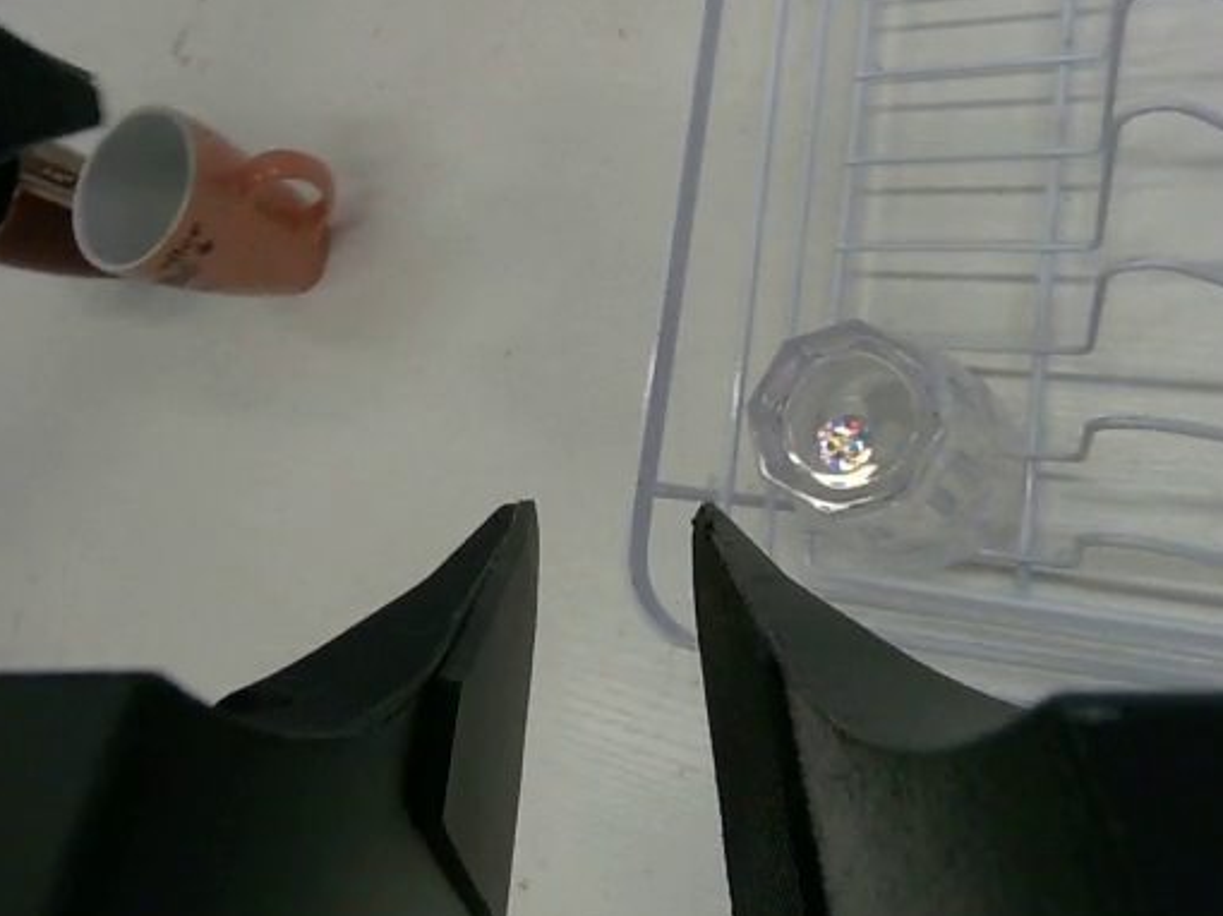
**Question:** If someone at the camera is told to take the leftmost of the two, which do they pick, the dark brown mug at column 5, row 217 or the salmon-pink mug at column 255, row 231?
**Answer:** The dark brown mug

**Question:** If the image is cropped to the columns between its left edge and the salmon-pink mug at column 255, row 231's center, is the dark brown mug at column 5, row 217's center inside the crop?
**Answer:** Yes

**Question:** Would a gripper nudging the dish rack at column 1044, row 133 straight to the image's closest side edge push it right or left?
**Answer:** Right

